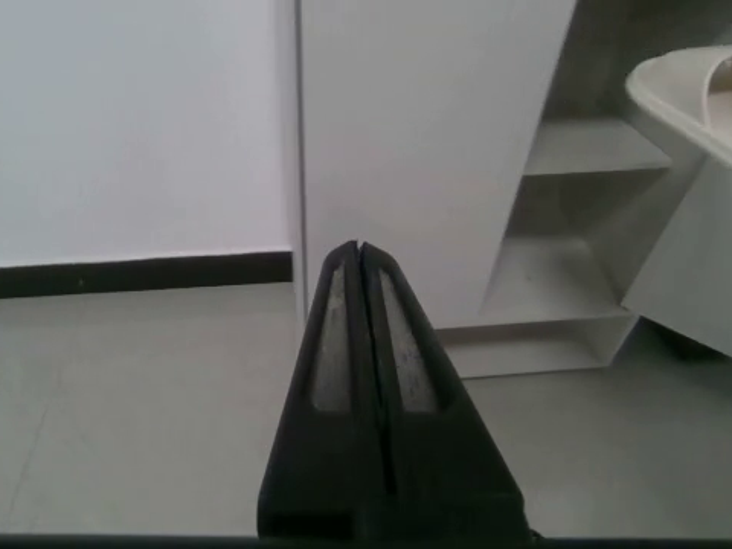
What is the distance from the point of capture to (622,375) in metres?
0.941

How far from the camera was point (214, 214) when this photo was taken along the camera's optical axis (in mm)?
893

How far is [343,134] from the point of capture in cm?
53.7

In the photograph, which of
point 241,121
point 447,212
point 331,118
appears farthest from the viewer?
point 241,121

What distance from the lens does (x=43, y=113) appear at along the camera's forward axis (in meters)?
0.727

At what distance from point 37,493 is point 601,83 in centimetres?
109.2

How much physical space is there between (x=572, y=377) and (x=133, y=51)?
2.995ft

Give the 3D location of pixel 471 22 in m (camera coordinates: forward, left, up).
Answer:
(0.491, -0.101, 0.244)

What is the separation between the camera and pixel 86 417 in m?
0.763

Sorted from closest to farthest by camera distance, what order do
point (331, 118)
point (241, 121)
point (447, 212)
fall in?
point (331, 118) → point (447, 212) → point (241, 121)

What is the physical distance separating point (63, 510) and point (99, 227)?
1.557ft

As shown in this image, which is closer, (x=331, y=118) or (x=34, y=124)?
(x=331, y=118)

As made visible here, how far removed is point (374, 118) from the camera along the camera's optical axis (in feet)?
1.748

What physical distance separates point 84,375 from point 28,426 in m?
0.114

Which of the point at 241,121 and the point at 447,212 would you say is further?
the point at 241,121

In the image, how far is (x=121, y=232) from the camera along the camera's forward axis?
2.882 feet

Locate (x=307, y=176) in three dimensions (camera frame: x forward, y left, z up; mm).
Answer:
(558, 67, 111)

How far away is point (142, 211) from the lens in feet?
2.824

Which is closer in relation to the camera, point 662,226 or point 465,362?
point 662,226

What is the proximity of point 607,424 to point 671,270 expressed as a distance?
28.5 cm

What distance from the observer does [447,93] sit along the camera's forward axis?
0.533 metres

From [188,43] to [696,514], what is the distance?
1033 millimetres

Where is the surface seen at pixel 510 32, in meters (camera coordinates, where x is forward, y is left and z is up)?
(0.505, -0.141, 0.240)
